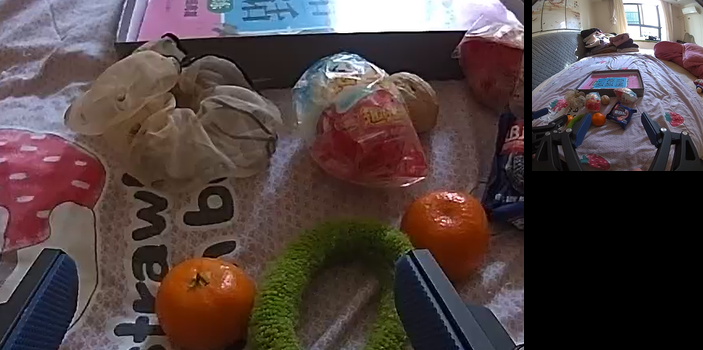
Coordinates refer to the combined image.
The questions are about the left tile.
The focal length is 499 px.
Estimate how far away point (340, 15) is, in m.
0.34
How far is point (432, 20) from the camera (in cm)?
34.1
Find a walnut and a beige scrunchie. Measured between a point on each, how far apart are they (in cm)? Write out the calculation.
Walnut: at (418, 99), depth ≈ 24.1 cm
Beige scrunchie: at (180, 107), depth ≈ 23.7 cm
Difference across the image ≈ 11.9 cm
Depth difference = 24.1 - 23.7 = 0.4 cm
Straight-line distance = sqrt(difference across the image^2 + depth difference^2) = sqrt(11.9^2 + 0.4^2) = 11.9 cm
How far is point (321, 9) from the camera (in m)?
0.35
